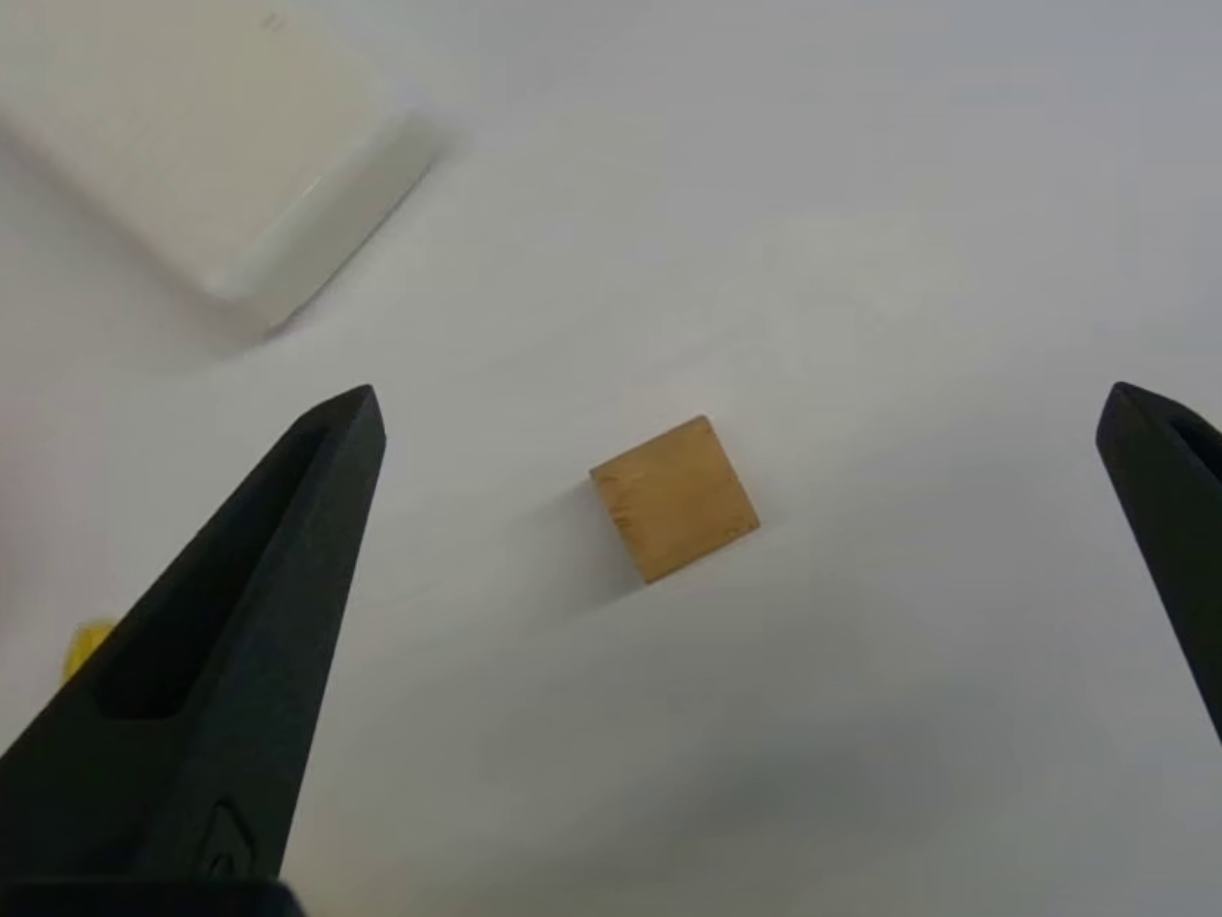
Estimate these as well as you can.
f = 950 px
To grasp the small wooden cube at (671,487), the gripper must open about 26 mm.
distance from the small wooden cube at (671,487) to the white block at (232,133) is roughly 127 mm
The white block at (232,133) lies at roughly 212 mm from the camera.
The estimated depth of the small wooden cube at (671,487) from the camera is 199 mm.
